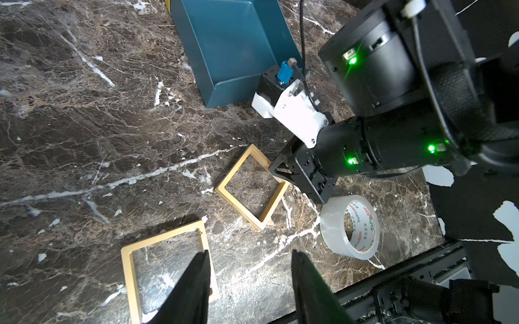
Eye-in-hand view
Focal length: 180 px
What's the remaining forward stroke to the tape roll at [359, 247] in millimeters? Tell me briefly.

Close to 154 mm.

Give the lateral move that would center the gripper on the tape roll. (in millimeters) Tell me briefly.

Something like 184 mm right.

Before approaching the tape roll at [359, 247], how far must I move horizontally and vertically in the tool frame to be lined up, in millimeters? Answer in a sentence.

Go 184 mm right and 189 mm down.

